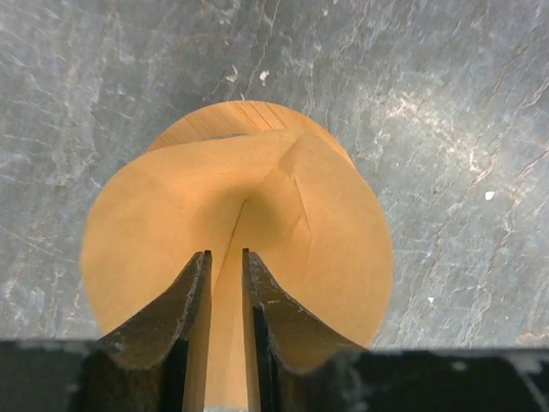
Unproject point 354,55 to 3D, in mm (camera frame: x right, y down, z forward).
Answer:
(60, -114, 342)

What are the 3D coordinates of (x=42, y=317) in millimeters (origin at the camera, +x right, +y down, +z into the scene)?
(-214, 103, 387)

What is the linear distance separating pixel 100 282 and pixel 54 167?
0.791 feet

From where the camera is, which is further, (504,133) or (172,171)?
(504,133)

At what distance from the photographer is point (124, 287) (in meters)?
0.16

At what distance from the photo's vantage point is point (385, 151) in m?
0.36

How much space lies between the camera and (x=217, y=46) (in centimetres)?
33.7

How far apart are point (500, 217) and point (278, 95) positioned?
0.20m

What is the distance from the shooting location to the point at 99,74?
338mm

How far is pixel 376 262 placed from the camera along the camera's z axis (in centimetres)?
15.9

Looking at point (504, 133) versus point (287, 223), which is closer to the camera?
point (287, 223)

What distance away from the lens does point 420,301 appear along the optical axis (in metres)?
0.39

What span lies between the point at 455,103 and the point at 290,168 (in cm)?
23.2

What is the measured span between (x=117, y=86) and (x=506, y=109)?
0.30 metres

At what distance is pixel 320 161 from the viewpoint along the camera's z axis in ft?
0.52

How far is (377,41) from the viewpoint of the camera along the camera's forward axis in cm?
34.0

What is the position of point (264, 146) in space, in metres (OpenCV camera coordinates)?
(-0.004, -0.021, 0.157)

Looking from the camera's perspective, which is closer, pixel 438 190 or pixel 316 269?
pixel 316 269

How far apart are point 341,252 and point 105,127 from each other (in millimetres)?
255

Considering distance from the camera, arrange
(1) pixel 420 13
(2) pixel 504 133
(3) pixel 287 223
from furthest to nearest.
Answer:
(2) pixel 504 133 → (1) pixel 420 13 → (3) pixel 287 223

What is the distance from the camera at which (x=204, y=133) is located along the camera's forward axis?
0.20m

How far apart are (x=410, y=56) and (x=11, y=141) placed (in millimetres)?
327

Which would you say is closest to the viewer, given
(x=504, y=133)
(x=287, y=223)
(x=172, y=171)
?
(x=172, y=171)
